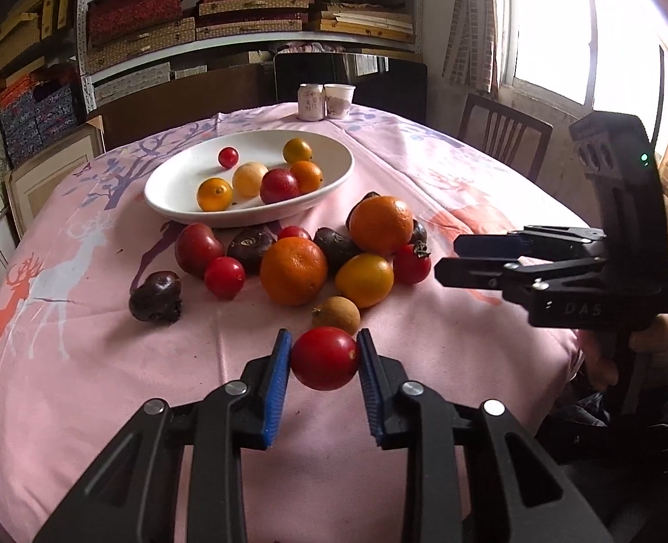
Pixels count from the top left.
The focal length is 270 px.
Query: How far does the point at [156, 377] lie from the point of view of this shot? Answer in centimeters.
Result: 13.7cm.
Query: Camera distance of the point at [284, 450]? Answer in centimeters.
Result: 11.0cm.
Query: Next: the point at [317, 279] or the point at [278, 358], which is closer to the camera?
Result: The point at [278, 358].
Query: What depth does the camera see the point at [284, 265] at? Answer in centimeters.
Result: 16.7cm.
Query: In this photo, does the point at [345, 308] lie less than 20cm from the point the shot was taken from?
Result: Yes.
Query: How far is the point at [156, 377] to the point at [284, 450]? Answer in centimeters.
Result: 9.5cm.
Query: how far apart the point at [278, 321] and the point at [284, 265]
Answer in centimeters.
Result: 3.9cm.
